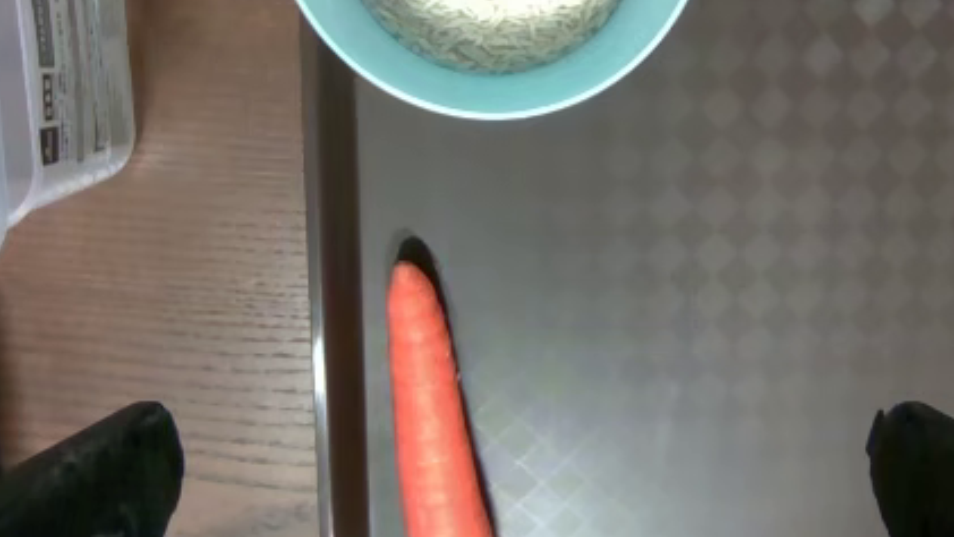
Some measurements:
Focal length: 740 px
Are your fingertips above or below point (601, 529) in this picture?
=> above
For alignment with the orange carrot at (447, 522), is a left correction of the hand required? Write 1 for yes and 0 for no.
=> 1
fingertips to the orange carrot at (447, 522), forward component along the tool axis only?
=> 10.3 cm
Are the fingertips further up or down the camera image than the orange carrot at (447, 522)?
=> up
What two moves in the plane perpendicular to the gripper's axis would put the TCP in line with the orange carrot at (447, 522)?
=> 2.8 cm left, 14.2 cm down
